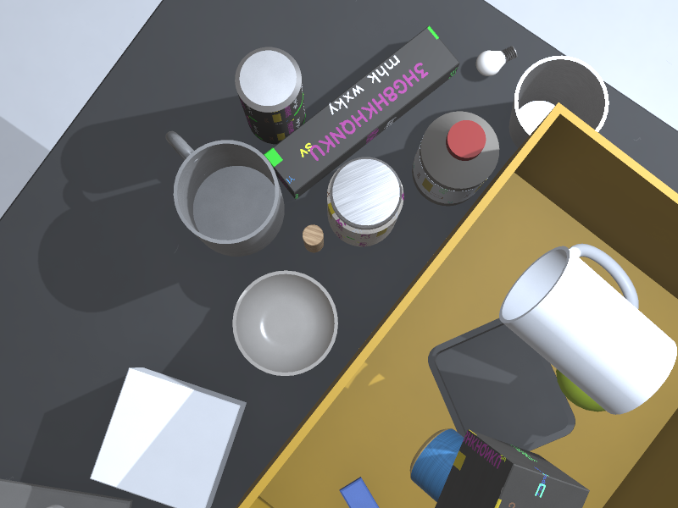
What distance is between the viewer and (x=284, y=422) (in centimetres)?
95.1

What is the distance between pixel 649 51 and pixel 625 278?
985mm

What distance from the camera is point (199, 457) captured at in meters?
0.881

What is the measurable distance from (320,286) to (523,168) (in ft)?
0.675

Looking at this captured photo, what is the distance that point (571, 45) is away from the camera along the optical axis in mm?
1700

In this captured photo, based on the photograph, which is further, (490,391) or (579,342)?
(490,391)

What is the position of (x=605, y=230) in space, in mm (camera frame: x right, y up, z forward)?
(232, 20, 931)

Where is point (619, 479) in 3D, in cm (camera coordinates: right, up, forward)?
(24.7, -19.9, 94.5)

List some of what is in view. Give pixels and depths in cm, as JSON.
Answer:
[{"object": "can", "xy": [270, 93], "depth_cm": 84.4}, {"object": "cup", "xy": [554, 88], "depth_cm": 94.6}]

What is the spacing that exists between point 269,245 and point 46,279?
7.99 inches

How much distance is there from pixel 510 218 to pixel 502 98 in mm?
112

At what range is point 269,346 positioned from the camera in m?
0.953

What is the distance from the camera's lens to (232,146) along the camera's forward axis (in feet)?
2.888

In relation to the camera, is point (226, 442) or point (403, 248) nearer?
point (226, 442)

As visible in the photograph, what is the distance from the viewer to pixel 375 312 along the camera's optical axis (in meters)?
0.961

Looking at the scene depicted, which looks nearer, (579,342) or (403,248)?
(579,342)

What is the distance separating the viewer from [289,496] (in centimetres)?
94.2

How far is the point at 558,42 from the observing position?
1700 millimetres
